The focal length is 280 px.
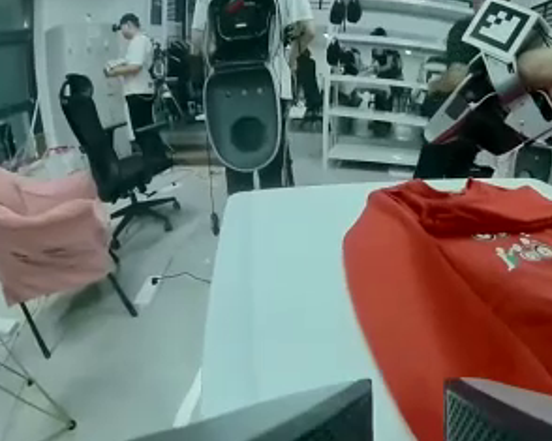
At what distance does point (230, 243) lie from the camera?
0.403 metres

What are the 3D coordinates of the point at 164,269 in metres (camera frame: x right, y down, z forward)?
(-0.676, 0.278, 1.793)

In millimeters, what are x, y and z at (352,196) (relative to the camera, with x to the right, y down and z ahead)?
(135, -46, 511)

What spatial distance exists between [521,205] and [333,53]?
2.818 metres

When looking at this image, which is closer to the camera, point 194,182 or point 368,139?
point 194,182

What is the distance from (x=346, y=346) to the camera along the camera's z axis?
0.226 meters

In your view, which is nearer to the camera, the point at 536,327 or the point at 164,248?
the point at 536,327

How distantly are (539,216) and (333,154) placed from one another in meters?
3.008

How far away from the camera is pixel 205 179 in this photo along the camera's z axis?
123.41 inches

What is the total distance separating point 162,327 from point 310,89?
11.245 feet

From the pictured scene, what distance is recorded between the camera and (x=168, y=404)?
39.79 inches

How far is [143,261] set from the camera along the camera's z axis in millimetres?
1893

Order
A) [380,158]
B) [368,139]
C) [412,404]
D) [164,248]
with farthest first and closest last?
[368,139] → [380,158] → [164,248] → [412,404]

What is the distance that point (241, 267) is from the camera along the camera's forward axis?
0.350 m

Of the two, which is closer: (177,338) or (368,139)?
(177,338)

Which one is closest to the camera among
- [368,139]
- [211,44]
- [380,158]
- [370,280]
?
[370,280]

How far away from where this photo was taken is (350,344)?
0.226 m

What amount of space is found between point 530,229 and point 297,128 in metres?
4.041

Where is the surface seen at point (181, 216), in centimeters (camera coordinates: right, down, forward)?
(-75.1, -3.3, 240.5)

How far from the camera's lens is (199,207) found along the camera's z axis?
2.527m

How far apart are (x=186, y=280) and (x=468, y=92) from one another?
65.12 inches

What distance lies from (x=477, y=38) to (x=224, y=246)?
396 mm

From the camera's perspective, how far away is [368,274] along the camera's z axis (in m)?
0.276
